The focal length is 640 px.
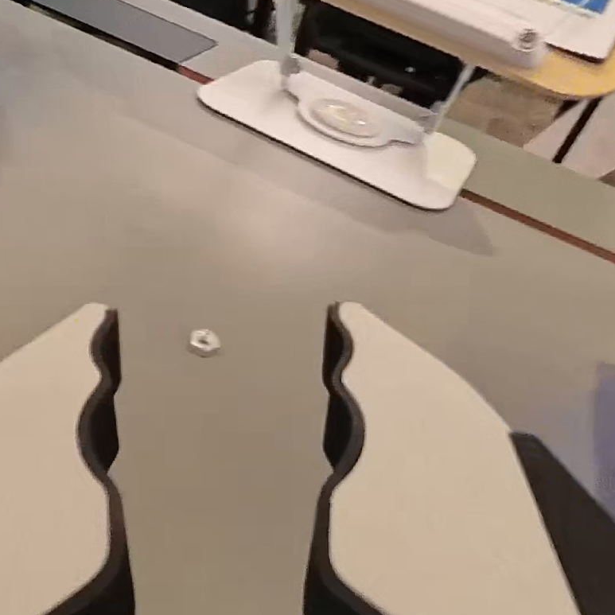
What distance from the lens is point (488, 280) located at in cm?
45.7

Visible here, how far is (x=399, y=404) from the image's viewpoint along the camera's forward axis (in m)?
0.099

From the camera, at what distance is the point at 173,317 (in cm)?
31.7

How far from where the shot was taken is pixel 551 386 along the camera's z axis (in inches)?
15.05

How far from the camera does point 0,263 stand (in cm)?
30.5

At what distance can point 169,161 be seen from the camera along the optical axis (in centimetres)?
44.0

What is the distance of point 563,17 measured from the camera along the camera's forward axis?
43.2 cm
